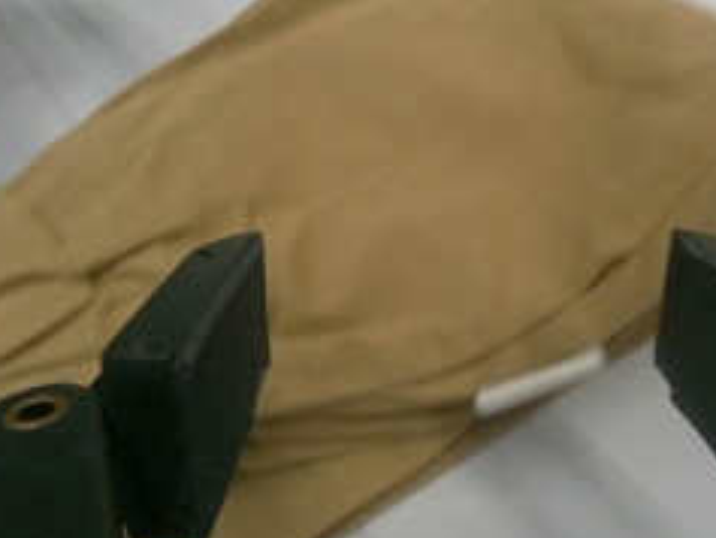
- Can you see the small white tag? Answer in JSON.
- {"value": true}
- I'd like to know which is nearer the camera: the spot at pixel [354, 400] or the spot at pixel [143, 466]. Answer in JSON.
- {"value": "spot at pixel [143, 466]"}
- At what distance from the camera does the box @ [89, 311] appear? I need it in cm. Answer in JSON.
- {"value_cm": null}
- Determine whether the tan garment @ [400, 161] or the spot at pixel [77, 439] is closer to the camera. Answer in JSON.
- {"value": "spot at pixel [77, 439]"}
